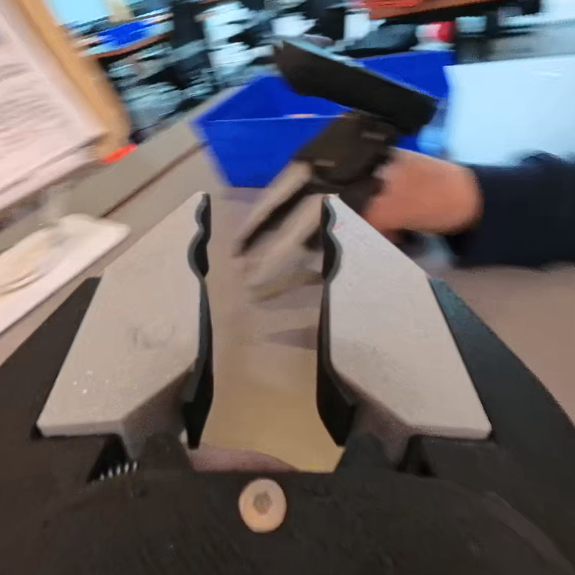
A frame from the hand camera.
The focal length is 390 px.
Operator: Where along the depth axis is the spot at pixel <32, 337>, counting from the camera? Give it in millimeters.
Robot: 77 mm.
Operator: Let me know the depth of the spot at pixel <530, 387>. Give it in millimeters.
Robot: 75 mm.
Operator: Estimate the true distance between the spot at pixel <75, 106> and the spot at pixel <156, 431>. Give it in millimeters.
Robot: 445 mm.
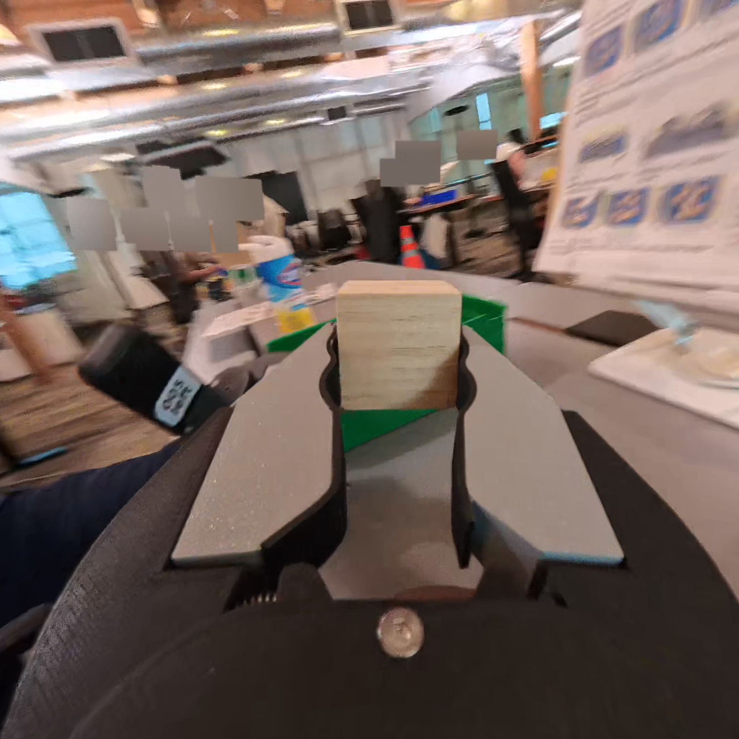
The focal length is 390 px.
Operator: Where along the depth axis is the spot at pixel <291, 368>, counting from the camera? Give it in millimeters.
Robot: 109 mm.
Operator: Let me know the depth of the spot at pixel <569, 602>. Give it in millimeters.
Robot: 55 mm.
Operator: Estimate the true distance between the spot at pixel <569, 602> and the spot at pixel <291, 368>. Give it in millimeters.
Robot: 81 mm.
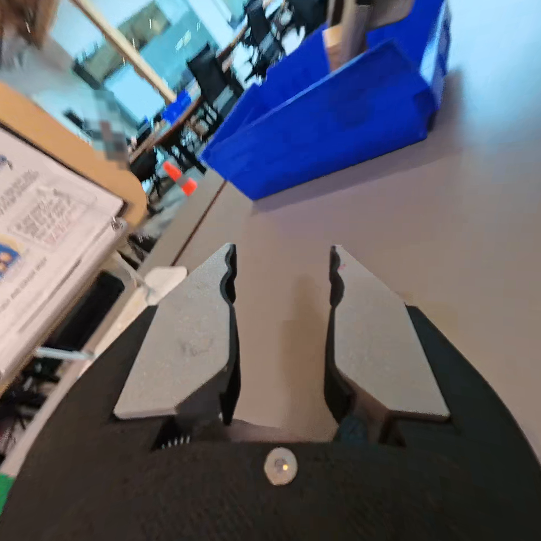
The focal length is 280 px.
Operator: Where along the depth axis is the spot at pixel <107, 304>, counting from the camera? Give it in millimeters.
Robot: 1838 mm.
Operator: Let me know the depth of the spot at pixel <31, 124>. Give it in millimeters.
Robot: 342 mm.
Operator: Estimate the true distance between the spot at pixel <458, 12> and the spot at pixel <227, 49>. Give it in millimeters.
Robot: 3505 mm.
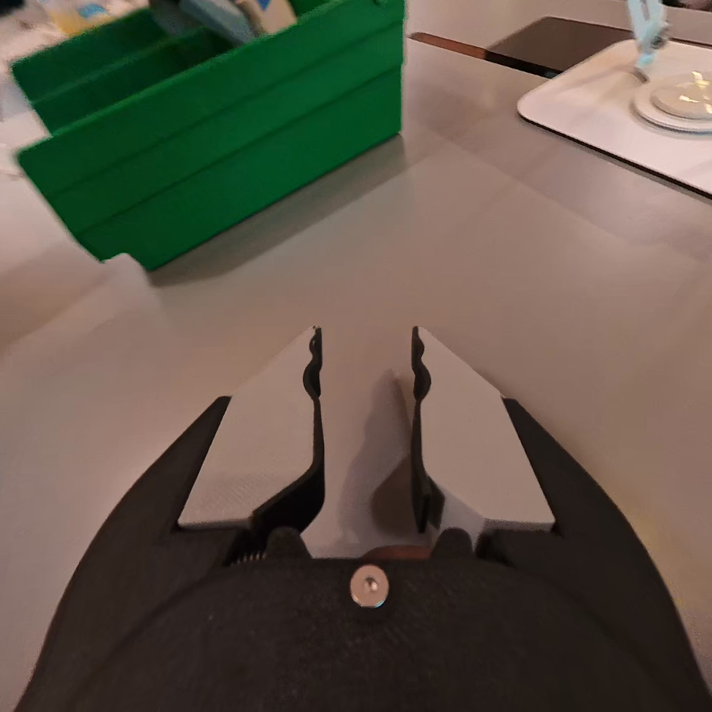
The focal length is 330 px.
Operator: Where along the depth axis is the spot at pixel <703, 330>, counting from the camera? Give it in millimeters.
Robot: 165 mm.
Operator: Let me know the depth of the spot at pixel <39, 516>. Give it in millimeters.
Robot: 189 mm.
Operator: Estimate the true distance between the spot at pixel <406, 143> and the spot at pixel <39, 516>. Give it in millimeters.
Robot: 382 mm.
